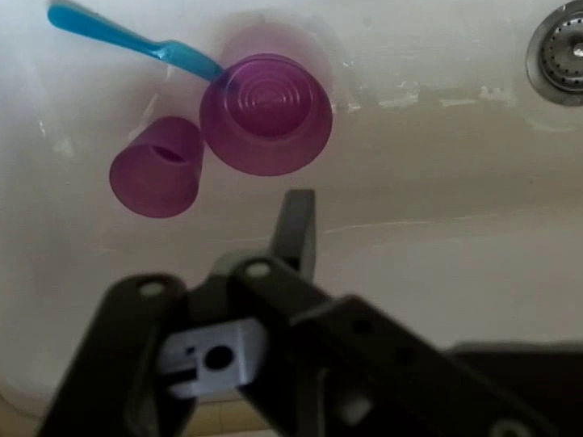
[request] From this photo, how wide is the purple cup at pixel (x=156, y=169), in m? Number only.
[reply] 0.077
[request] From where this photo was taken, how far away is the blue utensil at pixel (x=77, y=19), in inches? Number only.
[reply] 20.5
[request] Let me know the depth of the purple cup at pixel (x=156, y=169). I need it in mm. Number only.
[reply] 563
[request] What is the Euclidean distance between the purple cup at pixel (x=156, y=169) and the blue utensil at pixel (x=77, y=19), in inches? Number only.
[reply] 5.9
